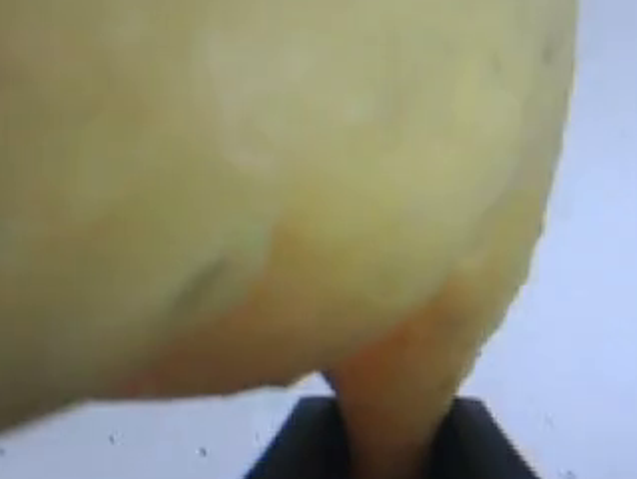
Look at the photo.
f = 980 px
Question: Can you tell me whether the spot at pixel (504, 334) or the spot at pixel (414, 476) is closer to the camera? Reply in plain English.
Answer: The nearer one is the spot at pixel (414, 476).

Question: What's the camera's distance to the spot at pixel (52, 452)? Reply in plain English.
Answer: The depth is 255 mm.

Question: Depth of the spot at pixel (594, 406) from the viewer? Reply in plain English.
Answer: I'd estimate 254 mm.

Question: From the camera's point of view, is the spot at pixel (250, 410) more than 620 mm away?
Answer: no

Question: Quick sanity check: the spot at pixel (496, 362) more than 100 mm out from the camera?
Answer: yes

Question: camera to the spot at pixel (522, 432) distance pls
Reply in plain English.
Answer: The camera is 256 mm from the spot at pixel (522, 432).

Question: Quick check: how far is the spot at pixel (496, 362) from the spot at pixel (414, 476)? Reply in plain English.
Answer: The distance is about 142 mm.

